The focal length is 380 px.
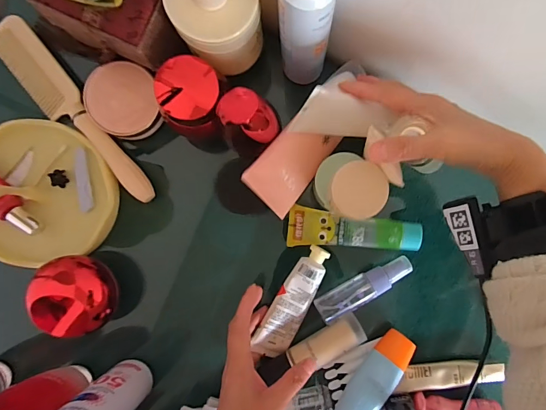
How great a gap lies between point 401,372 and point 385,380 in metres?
0.019

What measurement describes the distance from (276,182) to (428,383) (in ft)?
0.889

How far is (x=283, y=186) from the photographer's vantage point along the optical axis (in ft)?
1.232

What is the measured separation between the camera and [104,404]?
323 millimetres

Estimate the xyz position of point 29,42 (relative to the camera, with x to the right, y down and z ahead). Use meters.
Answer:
(-0.242, -0.163, 0.435)

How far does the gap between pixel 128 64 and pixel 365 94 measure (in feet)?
0.782

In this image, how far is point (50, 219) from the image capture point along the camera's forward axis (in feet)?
1.394

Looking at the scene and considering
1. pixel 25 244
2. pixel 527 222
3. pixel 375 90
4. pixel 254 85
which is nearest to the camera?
pixel 527 222

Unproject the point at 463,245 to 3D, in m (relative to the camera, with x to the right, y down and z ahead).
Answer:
(0.166, 0.035, 0.307)

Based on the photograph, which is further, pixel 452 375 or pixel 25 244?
pixel 25 244

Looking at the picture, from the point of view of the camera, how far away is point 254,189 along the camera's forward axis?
0.358m

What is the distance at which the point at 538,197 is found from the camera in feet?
0.831

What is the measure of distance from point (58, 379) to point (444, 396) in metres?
0.385

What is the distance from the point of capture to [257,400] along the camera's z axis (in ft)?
1.027

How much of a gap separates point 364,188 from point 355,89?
0.284ft

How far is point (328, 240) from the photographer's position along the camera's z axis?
0.390 metres

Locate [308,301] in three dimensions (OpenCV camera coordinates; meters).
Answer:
(0.039, 0.102, 0.391)

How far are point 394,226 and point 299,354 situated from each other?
163mm

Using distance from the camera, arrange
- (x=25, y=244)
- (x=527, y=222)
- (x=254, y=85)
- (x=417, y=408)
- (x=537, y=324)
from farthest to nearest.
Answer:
(x=254, y=85) → (x=25, y=244) → (x=417, y=408) → (x=527, y=222) → (x=537, y=324)

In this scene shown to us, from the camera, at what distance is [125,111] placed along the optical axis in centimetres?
40.9

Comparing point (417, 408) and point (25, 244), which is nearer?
point (417, 408)

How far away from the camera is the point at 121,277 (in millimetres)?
443
